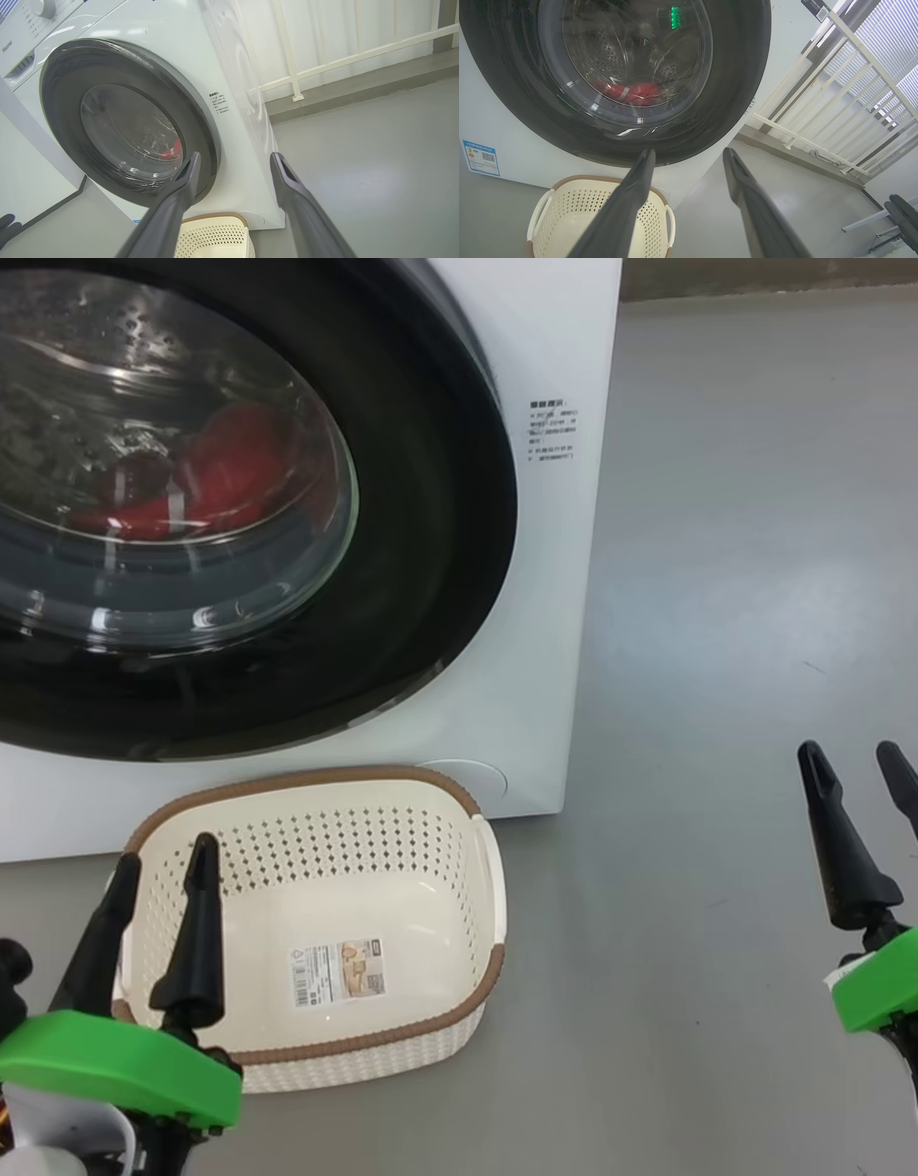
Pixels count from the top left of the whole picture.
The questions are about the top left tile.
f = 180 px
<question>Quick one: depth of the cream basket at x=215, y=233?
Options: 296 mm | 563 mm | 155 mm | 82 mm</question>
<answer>563 mm</answer>
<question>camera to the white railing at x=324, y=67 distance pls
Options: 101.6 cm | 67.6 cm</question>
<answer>101.6 cm</answer>
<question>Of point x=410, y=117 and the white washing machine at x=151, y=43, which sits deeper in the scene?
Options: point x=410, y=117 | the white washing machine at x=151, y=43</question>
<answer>point x=410, y=117</answer>
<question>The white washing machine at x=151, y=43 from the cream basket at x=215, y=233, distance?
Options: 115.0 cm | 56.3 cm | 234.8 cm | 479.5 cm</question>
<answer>56.3 cm</answer>
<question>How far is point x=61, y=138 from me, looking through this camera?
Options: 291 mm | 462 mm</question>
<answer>462 mm</answer>
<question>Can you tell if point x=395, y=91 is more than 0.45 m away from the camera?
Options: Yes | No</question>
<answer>Yes</answer>
